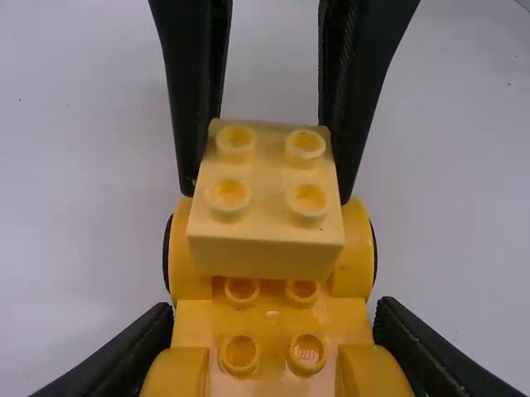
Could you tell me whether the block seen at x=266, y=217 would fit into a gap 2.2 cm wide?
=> no
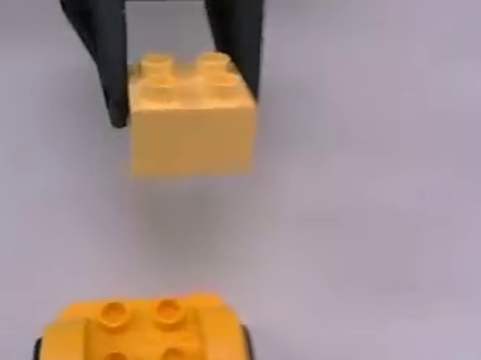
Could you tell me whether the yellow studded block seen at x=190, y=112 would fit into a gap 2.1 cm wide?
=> no
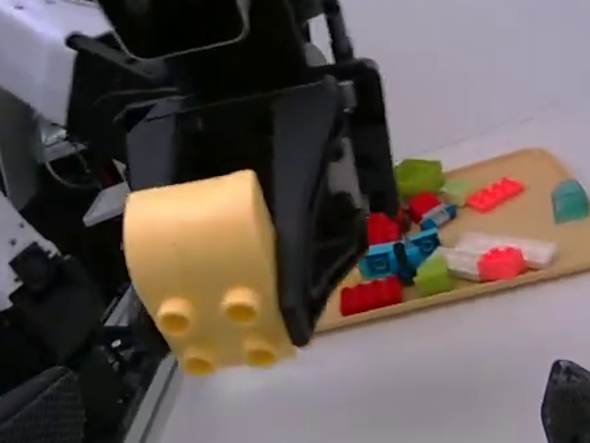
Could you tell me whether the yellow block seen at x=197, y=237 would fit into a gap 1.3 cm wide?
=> no
